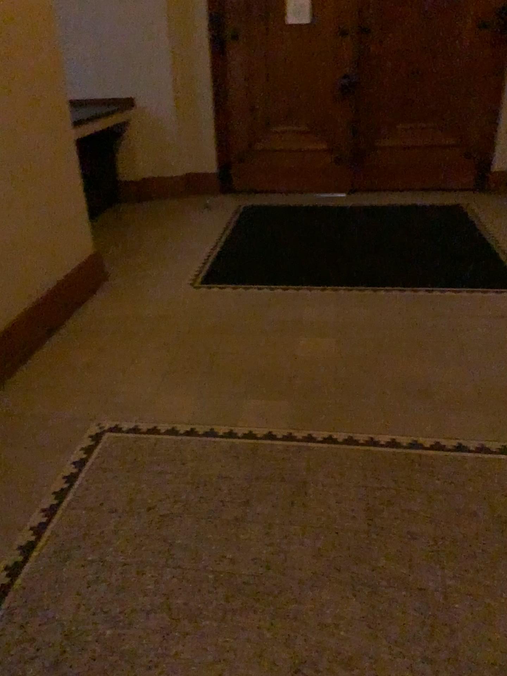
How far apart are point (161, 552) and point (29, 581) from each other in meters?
0.38

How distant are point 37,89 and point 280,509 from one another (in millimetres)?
2442

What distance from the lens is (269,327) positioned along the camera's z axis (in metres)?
3.07

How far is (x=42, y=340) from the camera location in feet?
9.76

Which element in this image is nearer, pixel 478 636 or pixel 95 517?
pixel 478 636

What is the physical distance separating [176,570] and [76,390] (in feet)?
3.80

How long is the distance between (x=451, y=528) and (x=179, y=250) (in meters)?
3.01

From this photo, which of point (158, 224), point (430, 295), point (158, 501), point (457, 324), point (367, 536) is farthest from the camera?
point (158, 224)

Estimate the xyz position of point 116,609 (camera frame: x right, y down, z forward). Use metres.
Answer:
(-0.37, 0.77, 1.55)

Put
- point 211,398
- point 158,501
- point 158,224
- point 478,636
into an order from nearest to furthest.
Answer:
point 478,636 → point 158,501 → point 211,398 → point 158,224

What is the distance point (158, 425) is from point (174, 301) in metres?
1.26

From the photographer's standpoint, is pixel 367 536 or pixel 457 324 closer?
pixel 367 536

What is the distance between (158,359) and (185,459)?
0.80 metres

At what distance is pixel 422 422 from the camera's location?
2262 mm

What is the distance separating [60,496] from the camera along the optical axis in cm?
195

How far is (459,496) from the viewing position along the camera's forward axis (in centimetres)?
189

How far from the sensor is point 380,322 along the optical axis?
308 cm

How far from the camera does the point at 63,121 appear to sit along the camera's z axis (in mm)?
3195

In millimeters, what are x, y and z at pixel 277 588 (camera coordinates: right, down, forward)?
(70, 728, 1590)

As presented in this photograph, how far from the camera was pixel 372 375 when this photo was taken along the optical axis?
8.50 ft

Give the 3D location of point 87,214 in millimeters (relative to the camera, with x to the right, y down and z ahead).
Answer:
(-1411, -997, 4820)

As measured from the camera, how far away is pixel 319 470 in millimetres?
2033

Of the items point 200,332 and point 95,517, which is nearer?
point 95,517
